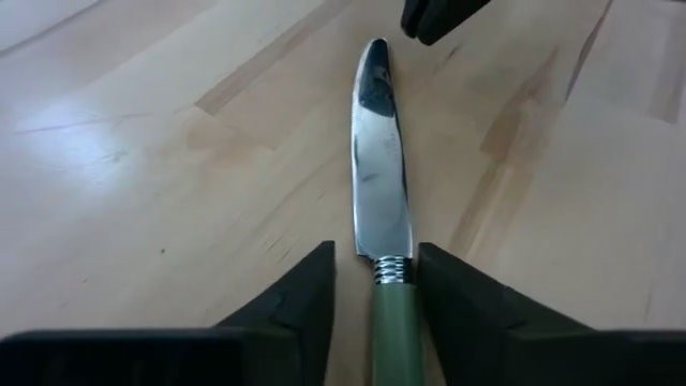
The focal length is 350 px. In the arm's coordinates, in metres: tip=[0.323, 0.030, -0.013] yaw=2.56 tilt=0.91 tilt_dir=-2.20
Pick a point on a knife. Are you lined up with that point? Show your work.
Knife: pixel (379, 187)
Spot straight below the gripper: (378, 257)
Gap right in the picture ≈ 0.001 m
Gap up in the picture ≈ 0.024 m
Picture right, in the arm's axes = (cos(yaw), sin(yaw)) = (cos(2.56), sin(2.56)) = (-0.836, 0.549)
Picture up, in the arm's axes = (-sin(yaw), cos(yaw)) = (-0.549, -0.836)
Move = gap right · picture right + gap up · picture up = 0.001 · (-0.836, 0.549) + 0.024 · (-0.549, -0.836) = (-0.014, -0.020) m
New position = tip + move = (0.323, 0.030) + (-0.014, -0.020) = (0.309, 0.010) m
Length of the move = √((-0.014)² + (-0.020)²) = 0.024 m
Lined up (within 0.02 m)? 0.024 ≥ 0.02, so no
